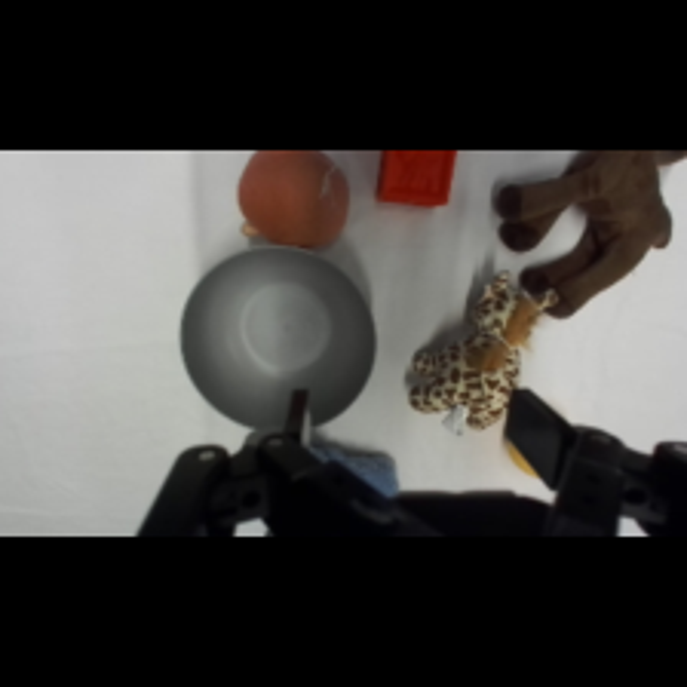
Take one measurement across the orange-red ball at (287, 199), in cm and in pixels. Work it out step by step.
Actual size ~ 8.5 cm
Edge pixels: (240, 199), (348, 199)
Size in the image = 348 - 240 = 108 px
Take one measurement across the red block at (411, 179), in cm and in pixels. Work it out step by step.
Actual size ~ 6.0 cm
Edge pixels: (378, 179), (452, 179)
Size in the image = 452 - 378 = 74 px
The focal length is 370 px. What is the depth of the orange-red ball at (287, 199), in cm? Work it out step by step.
Depth = focal length * actual size / size in the image = 370 * 8.5 / 108 = 29.1 cm
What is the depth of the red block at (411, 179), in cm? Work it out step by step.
Depth = focal length * actual size / size in the image = 370 * 6.0 / 74 = 30.0 cm
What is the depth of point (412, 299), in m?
0.377
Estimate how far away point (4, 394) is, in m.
0.400
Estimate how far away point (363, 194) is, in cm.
34.9
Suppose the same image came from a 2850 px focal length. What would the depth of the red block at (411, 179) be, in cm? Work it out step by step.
Depth = focal length * actual size / size in the image = 2850 * 6.0 / 74 = 231.1 cm
